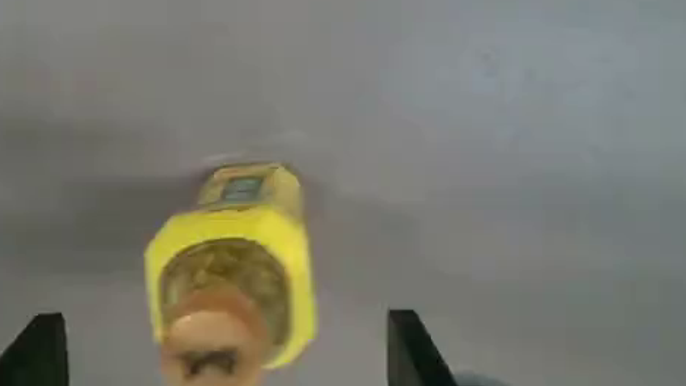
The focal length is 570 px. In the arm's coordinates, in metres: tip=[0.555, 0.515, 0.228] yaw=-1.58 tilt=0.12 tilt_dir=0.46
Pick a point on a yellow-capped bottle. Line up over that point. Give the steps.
Yellow-capped bottle: pixel (229, 281)
Where the gripper would land: (246, 269)
Error right in the image ≈ -0.006 m
Error up in the image ≈ -0.002 m
Image right, in the arm's axes = (cos(yaw), sin(yaw)) = (cos(-1.58), sin(-1.58)) = (-0.009, -1.000)
Image up, in the arm's axes = (-sin(yaw), cos(yaw)) = (1.000, -0.009)
Move = error right * image right + error up * image up = -0.006 * (-0.009, -1.000) + (-0.002) * (1.000, -0.009) = (-0.002, 0.006) m
Goal = tip + move = (0.555, 0.515) + (-0.002, 0.006) = (0.553, 0.521) m
Length of the move = sqrt((-0.002)^2 + 0.006^2) = 0.006 m
Lined up before moving (within 0.02 m)? 0.006 < 0.02, so yes
